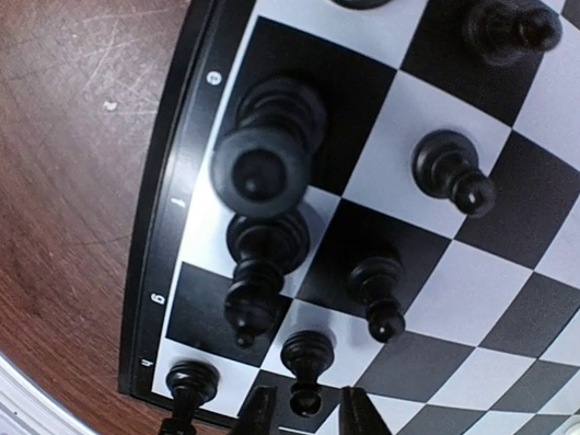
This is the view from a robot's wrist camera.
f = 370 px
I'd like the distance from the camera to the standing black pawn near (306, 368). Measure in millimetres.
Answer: 98 millimetres
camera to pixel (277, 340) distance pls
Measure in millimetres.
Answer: 106 millimetres
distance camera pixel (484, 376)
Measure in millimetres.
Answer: 112 millimetres
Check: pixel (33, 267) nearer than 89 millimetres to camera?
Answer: No
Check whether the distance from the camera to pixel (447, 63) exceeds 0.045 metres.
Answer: Yes
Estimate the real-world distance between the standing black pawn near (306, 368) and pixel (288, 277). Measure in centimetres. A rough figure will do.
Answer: 3 centimetres
